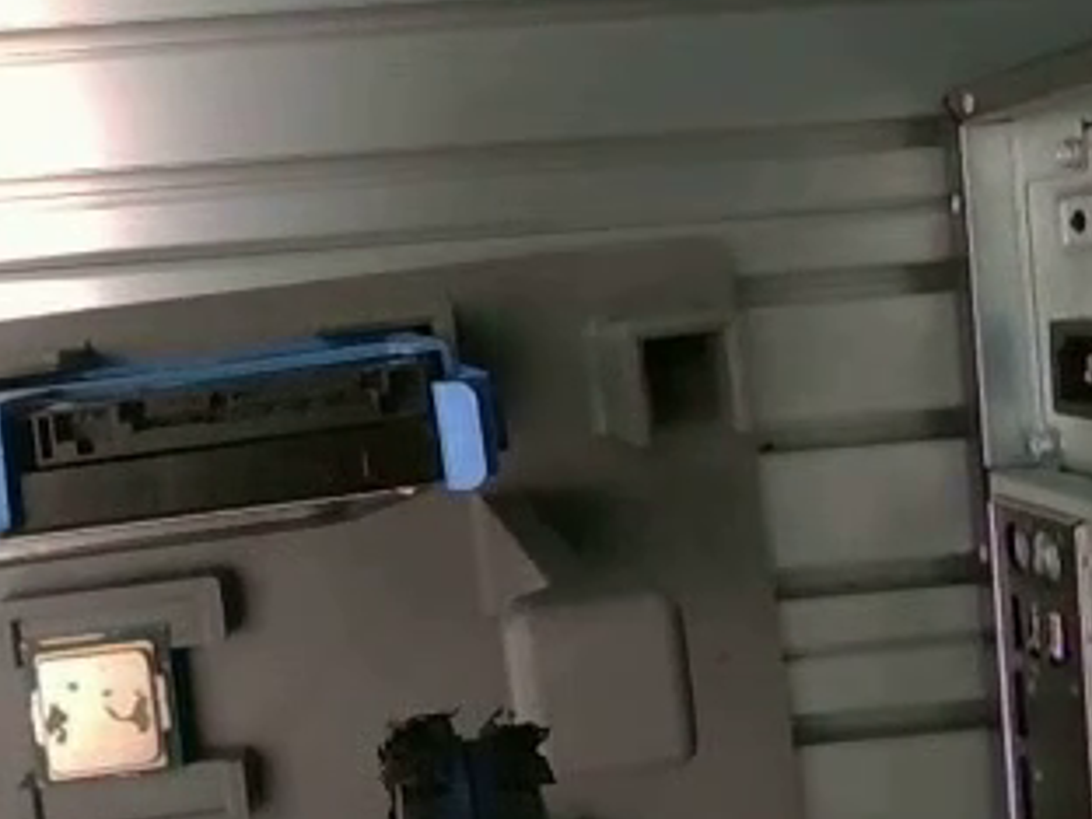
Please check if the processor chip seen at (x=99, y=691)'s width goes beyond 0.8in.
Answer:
yes
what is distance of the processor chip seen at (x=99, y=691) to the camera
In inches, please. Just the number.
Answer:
13.7
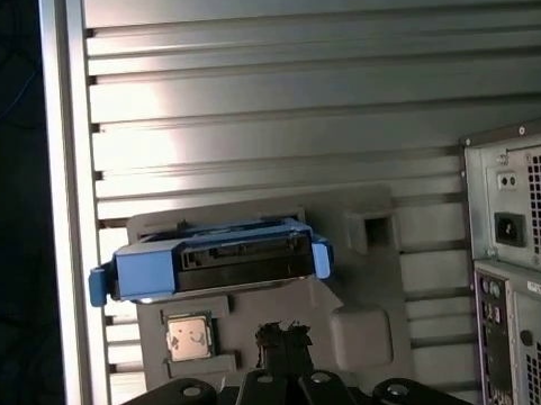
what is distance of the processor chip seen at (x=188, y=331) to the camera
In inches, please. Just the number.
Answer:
13.6
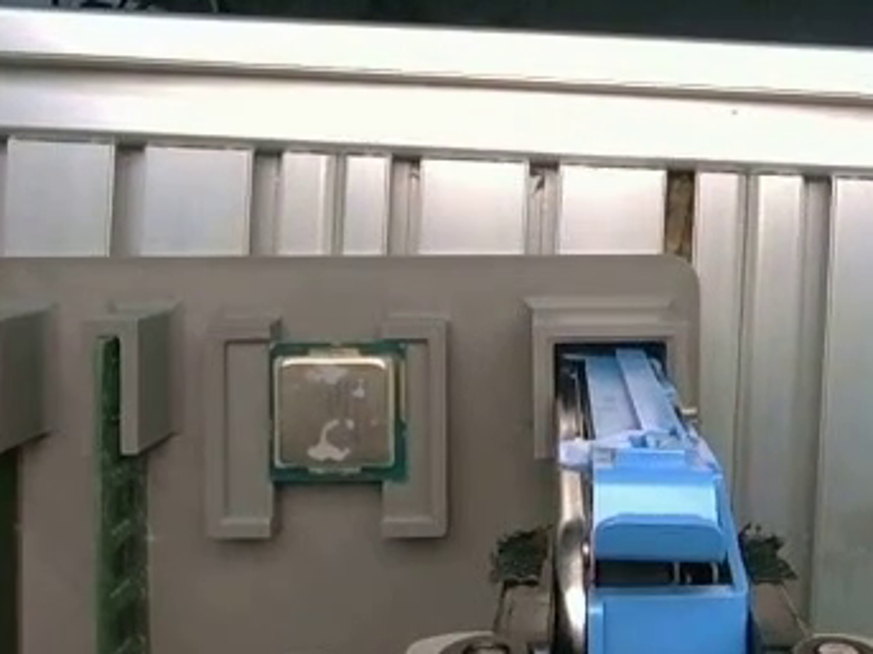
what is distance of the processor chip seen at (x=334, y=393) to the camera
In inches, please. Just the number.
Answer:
10.6
